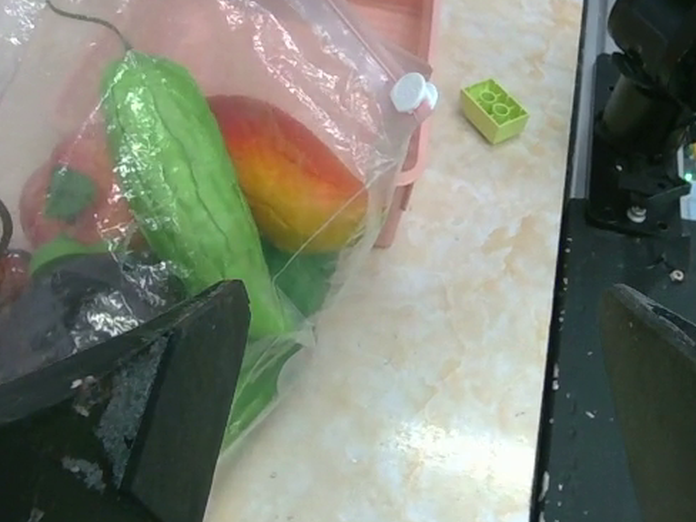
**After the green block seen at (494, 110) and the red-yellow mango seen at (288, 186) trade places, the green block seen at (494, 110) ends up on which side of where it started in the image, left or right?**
left

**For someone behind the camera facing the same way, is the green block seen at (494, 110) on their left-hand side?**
no

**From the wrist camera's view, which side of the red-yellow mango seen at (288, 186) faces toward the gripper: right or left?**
right

